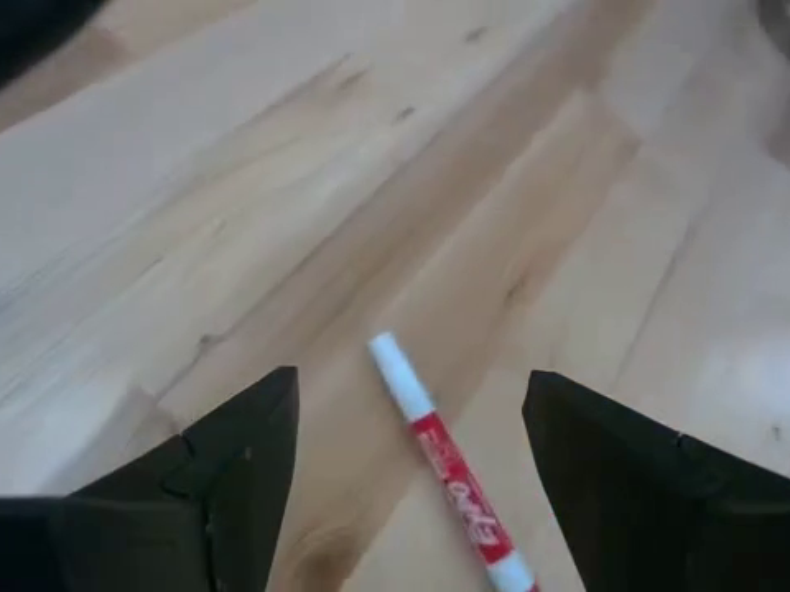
[request] what's the in-plane offset to the red marker at x=445, y=464 from the tool tip's line
[reply] To center the red marker at x=445, y=464 on the tool axis, the gripper moves 1.5 cm to the right and 5.4 cm down.
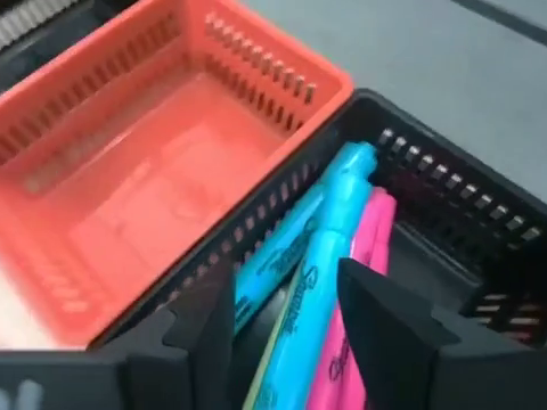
[request] what's the in-plane offset to the pink capped marker at x=334, y=355 from the tool tip's line
[reply] To center the pink capped marker at x=334, y=355 on the tool axis, the gripper moves 2.1 cm to the right and 4.6 cm down.
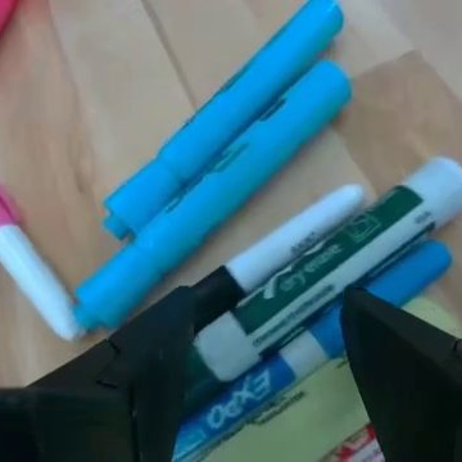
[request] what's the in-plane offset to the green label at x=352, y=257 from the tool tip's line
[reply] To center the green label at x=352, y=257 on the tool axis, the gripper moves 2.4 cm to the right and 0.9 cm up.
